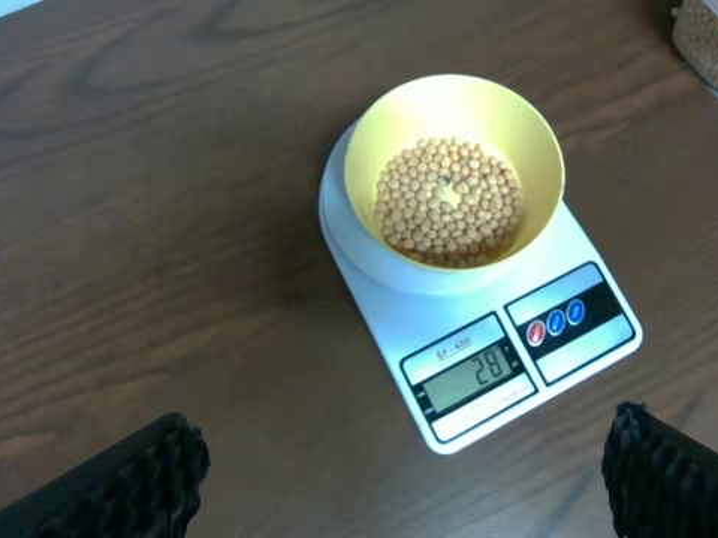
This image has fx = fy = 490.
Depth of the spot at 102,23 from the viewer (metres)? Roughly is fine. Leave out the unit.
0.43
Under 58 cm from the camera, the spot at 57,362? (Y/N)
Y
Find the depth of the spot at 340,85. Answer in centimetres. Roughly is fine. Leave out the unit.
38
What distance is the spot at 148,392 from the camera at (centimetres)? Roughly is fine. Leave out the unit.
32
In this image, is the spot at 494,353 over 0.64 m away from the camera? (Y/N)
N
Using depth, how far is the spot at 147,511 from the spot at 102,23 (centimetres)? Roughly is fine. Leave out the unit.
46
